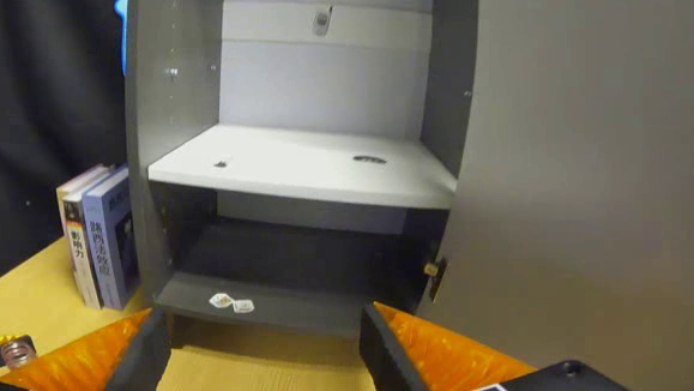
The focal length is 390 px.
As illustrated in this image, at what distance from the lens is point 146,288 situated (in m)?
0.43

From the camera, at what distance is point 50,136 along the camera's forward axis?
74.2 cm

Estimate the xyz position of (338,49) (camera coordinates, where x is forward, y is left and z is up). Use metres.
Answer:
(0.596, 0.007, 0.270)

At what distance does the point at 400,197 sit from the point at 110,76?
0.75 meters

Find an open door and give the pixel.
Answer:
(607, 98)

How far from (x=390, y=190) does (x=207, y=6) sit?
0.41 m

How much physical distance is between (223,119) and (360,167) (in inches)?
11.93

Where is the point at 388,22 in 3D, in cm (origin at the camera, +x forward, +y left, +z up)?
(58.1, -8.2, 31.9)

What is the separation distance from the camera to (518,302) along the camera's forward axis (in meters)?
0.28

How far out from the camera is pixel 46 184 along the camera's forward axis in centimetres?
78.2

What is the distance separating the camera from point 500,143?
0.33 metres

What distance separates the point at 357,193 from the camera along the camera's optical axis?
0.39m

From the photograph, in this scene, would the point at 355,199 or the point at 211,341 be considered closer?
the point at 355,199

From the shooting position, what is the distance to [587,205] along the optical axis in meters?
0.22

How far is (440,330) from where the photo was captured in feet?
0.43

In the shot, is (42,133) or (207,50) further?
(42,133)

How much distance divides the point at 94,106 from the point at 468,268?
0.86 metres

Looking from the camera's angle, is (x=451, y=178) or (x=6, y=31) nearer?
(x=451, y=178)
